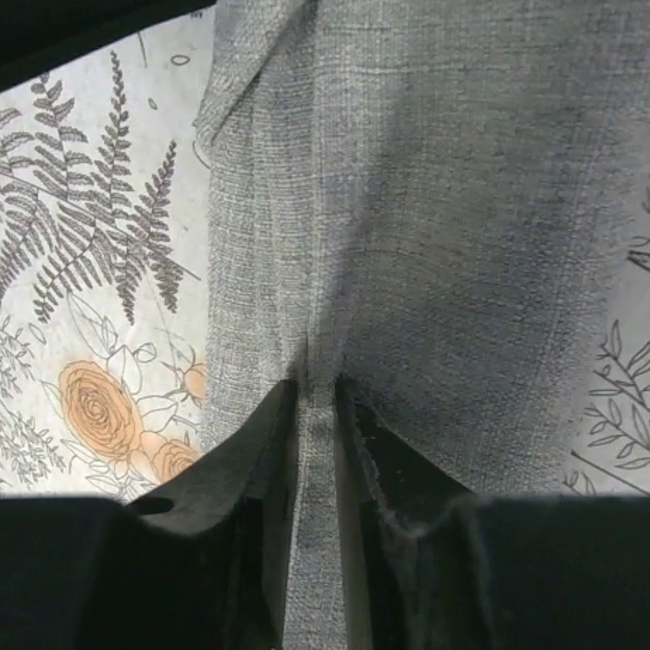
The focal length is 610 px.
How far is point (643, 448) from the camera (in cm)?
12.8
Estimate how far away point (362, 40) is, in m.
0.121
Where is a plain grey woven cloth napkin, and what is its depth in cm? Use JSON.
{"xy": [434, 107], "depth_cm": 12.1}
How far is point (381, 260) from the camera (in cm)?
13.7
